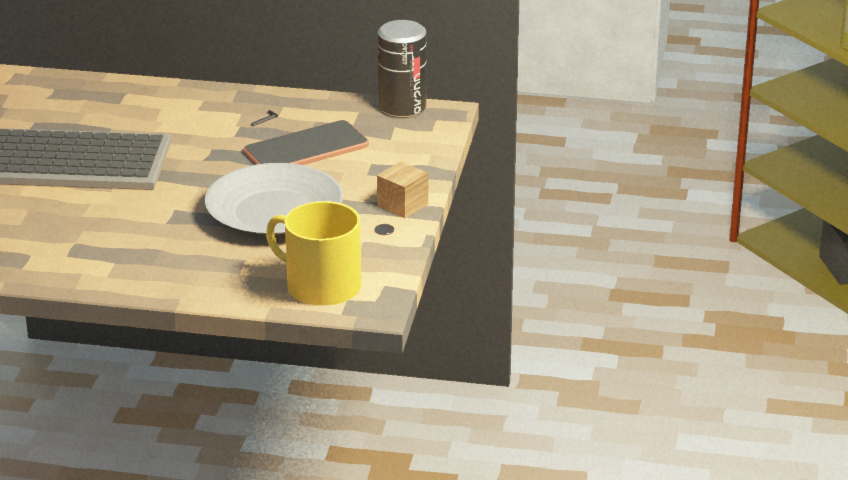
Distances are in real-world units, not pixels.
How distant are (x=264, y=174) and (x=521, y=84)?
1.826 meters

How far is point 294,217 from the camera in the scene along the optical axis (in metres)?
2.570

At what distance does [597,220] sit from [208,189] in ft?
4.928

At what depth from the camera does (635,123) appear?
14.585 ft

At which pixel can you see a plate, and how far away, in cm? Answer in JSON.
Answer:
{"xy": [267, 194], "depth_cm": 277.0}

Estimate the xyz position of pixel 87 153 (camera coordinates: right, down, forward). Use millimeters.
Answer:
(-447, -115, 2837)

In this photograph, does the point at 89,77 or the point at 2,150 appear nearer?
the point at 2,150

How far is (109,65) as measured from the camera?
3453 mm

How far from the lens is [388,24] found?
2929mm

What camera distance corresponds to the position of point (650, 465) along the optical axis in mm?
3460

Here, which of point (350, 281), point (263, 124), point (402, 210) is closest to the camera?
point (350, 281)

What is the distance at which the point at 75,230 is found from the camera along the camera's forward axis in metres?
2.703

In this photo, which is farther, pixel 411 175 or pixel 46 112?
pixel 46 112

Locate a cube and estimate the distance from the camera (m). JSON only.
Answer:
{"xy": [402, 189], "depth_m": 2.706}

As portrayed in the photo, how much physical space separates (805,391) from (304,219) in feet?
4.413

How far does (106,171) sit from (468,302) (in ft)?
3.057

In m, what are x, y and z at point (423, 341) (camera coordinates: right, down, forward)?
(-0.001, 0.172, 3.628)

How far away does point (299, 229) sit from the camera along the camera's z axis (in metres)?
2.586

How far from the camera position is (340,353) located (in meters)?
3.671
